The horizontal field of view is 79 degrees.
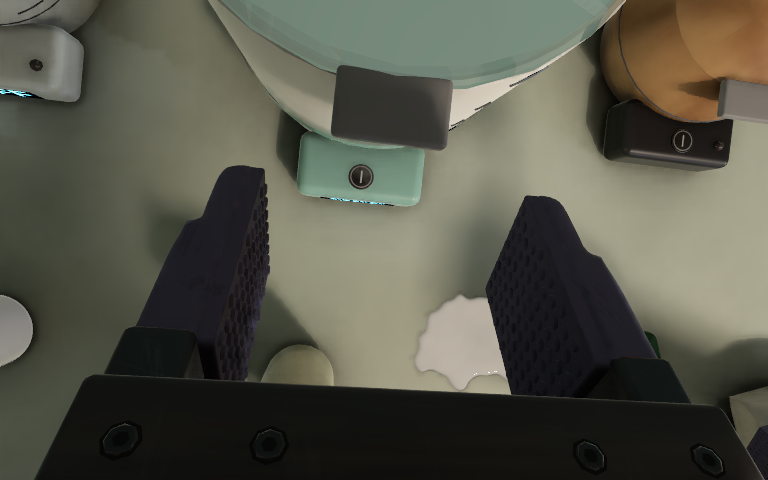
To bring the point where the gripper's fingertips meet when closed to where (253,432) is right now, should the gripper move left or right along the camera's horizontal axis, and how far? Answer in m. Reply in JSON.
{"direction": "left", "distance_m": 0.018}

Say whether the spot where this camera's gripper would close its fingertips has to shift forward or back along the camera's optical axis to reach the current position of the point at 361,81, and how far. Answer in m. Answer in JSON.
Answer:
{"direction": "forward", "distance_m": 0.023}

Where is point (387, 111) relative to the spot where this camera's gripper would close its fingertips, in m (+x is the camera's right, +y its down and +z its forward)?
(0.000, -0.042, 0.024)

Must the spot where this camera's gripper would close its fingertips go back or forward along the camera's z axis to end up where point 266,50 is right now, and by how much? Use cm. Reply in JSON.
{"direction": "forward", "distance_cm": 4.1}

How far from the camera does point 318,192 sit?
1.077ft

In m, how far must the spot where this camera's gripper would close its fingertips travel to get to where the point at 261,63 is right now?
0.12

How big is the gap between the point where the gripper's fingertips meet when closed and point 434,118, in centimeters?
5.0

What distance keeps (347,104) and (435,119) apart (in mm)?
30

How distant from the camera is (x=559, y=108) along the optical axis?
378 mm

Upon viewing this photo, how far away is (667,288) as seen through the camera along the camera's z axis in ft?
1.29

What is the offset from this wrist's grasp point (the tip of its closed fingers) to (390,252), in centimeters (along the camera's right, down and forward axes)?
(0.4, 1.1, 23.6)

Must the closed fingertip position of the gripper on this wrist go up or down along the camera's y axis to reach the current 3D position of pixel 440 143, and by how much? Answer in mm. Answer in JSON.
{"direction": "up", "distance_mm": 31}

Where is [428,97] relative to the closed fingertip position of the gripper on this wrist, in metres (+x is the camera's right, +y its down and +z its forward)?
(0.014, -0.047, 0.025)

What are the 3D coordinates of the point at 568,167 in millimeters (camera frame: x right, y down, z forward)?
(151, -59, 380)

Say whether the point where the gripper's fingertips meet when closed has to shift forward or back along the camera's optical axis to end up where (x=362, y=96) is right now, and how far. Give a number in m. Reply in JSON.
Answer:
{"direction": "forward", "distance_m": 0.023}

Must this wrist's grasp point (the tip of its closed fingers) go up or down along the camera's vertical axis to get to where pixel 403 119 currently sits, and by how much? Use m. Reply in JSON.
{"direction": "up", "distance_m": 0.039}

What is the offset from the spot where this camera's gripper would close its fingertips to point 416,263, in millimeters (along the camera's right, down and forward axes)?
(25, 20, 238)

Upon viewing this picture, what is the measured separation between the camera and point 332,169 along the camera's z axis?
32.6 cm

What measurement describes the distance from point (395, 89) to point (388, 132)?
1.5 centimetres
